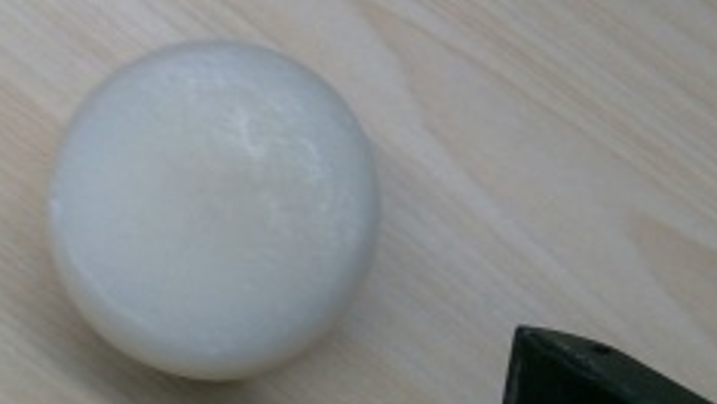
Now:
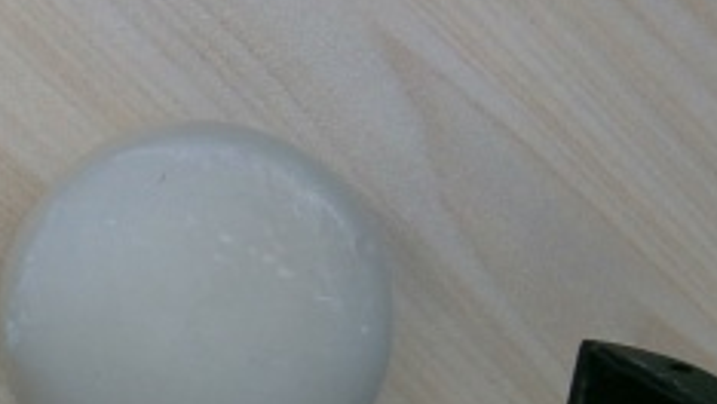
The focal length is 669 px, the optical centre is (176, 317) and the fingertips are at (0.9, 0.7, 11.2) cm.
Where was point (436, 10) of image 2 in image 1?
out of view
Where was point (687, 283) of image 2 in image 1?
[670, 182]
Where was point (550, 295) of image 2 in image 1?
[537, 200]
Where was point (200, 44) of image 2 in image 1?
[203, 16]
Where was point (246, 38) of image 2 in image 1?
[240, 8]
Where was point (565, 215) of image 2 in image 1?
[542, 130]
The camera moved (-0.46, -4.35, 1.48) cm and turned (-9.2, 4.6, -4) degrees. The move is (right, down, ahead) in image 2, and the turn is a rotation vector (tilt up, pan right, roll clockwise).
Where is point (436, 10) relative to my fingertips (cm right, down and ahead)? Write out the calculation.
Same point in image 1: out of view, so can't triangulate
Depth ≈ 13.9 cm
Right of the camera = (x - centre x) * depth / focal length = (436 - 176) * 13.9 / 669 = 5.4 cm
Down from the camera = (y - centre y) * depth / focal length = (10 - 317) * 13.9 / 669 = -6.4 cm
Offset = (right, down, depth) - fingertips = (5.4, -6.4, 13.9) - (0.9, 0.7, 11.2) = (4.5, -7.1, 2.7) cm
Between the fingers? no
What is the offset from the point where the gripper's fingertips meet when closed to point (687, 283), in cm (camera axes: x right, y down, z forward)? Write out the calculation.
Same point in image 1: (670, 182)
Lens distortion: small
With the camera's turn undone = (670, 182) rotated by (9.2, -4.6, 4) degrees = (621, 110)
Disparity in y = 110 - 283 = -173 px
Pixels from centre = 110 - 317 = -207 px
Depth = (focal length * move down - pixels from centre * move ahead) / disparity = (669 * (-4.35) - (-207) * 1.48) / (-173) = (-2910.15 - (-306.36)) / (-173) = -2603.79 / (-173) = 15.1 cm
Right of the camera = (x - centre x) * depth / focal length = (687 - 176) * 15.1 / 669 = 11.5 cm
Down from the camera = (y - centre y) * depth / focal length = (283 - 317) * 15.1 / 669 = -0.8 cm
Offset = (right, down, depth) - fingertips = (11.5, -0.8, 15.1) - (0.9, 0.7, 11.2) = (10.6, -1.5, 3.9) cm
Between the fingers? no
